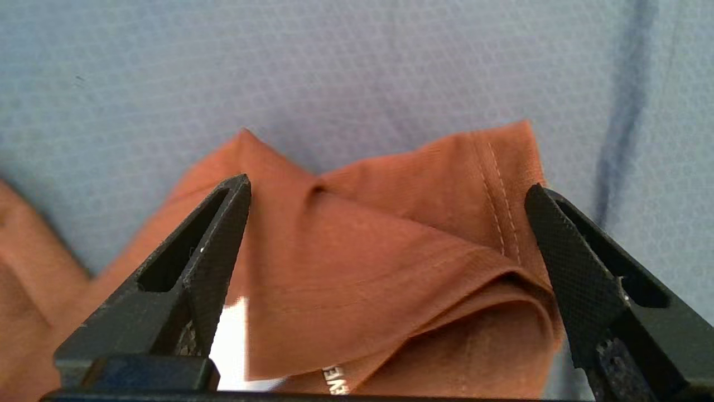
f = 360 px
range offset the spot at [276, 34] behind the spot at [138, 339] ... 110 millimetres
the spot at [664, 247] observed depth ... 181 millimetres
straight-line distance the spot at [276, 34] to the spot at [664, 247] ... 224 millimetres
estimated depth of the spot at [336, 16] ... 176 millimetres
